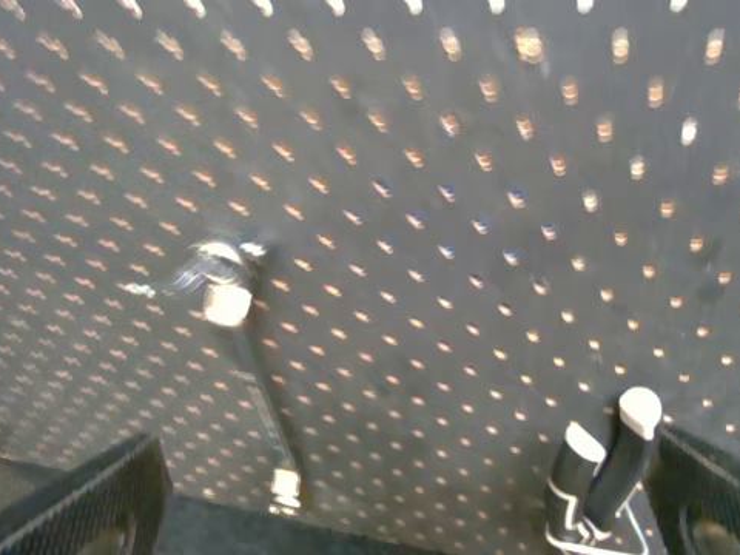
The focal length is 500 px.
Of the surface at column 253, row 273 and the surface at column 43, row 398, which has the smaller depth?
surface at column 253, row 273
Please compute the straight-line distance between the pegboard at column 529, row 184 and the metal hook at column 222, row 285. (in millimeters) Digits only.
130
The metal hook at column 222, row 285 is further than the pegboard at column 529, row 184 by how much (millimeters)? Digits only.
37
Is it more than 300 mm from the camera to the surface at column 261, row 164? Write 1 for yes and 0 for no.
0
